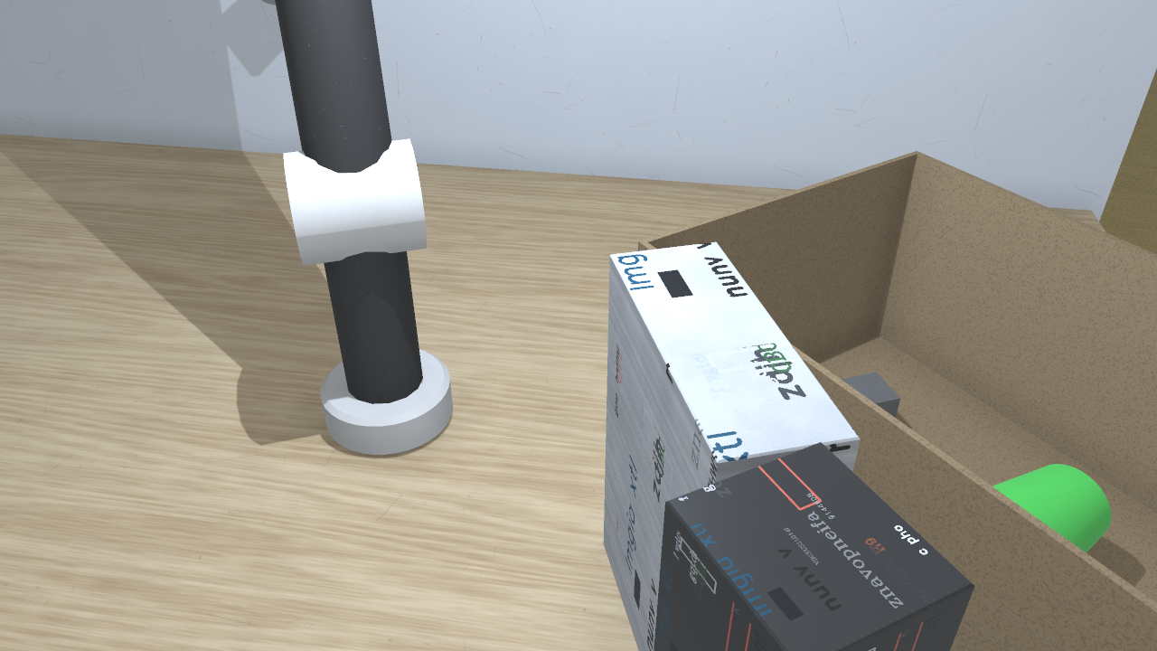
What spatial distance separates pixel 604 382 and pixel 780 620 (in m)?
0.463

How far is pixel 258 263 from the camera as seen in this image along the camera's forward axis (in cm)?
87.1

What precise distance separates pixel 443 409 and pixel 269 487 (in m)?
0.132

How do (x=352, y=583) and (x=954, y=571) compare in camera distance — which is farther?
(x=352, y=583)

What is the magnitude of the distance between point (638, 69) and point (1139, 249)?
1.779 ft

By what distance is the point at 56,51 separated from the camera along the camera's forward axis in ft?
3.467

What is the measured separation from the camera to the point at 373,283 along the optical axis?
1.917 feet

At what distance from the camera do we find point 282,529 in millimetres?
589

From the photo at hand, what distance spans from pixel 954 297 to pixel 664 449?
387 mm

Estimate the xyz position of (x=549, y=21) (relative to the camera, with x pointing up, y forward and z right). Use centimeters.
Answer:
(32.2, 94.1, -3.1)

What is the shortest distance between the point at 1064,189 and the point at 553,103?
560mm

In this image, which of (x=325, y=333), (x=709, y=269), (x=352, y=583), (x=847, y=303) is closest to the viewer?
(x=709, y=269)

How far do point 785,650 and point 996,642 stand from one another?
0.691 feet

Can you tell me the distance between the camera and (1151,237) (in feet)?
8.164

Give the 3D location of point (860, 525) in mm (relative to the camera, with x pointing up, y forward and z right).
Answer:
(-65, 288, 91)

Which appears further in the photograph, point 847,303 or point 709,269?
point 847,303

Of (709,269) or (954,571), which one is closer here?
(954,571)

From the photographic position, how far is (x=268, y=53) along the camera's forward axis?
1014 millimetres

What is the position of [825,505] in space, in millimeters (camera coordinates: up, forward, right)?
(-60, 295, 82)

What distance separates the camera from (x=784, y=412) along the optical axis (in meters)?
0.351

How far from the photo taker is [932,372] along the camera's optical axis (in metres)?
0.723

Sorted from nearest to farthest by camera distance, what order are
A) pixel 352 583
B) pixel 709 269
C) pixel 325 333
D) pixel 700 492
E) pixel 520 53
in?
pixel 700 492
pixel 709 269
pixel 352 583
pixel 325 333
pixel 520 53

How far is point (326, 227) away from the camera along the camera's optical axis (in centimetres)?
54.4
